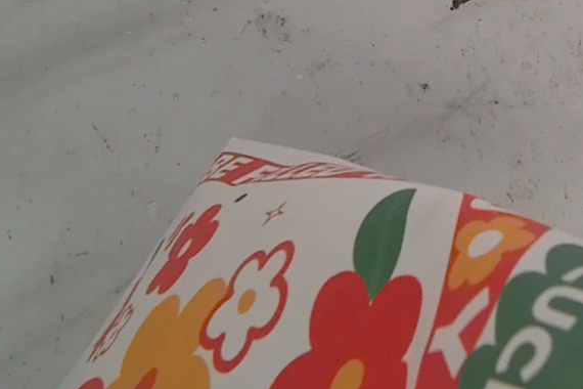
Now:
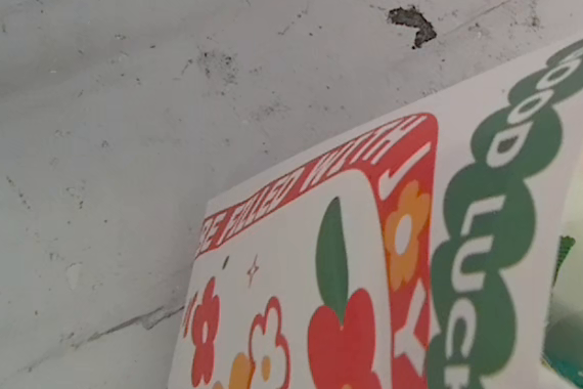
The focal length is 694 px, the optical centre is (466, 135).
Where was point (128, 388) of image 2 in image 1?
hidden
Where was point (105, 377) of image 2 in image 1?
hidden
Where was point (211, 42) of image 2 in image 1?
[267, 5]
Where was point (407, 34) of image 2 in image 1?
out of view
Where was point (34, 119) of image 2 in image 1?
[114, 74]
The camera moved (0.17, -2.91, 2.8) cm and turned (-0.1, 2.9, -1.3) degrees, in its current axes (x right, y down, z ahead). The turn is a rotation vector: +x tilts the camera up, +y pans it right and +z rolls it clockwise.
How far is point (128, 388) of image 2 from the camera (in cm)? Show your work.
Same point in image 1: hidden, so can't triangulate
Depth by eye ≈ 31.9 cm
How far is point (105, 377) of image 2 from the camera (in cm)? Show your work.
Same point in image 1: hidden, so can't triangulate
Depth by eye ≈ 31.8 cm
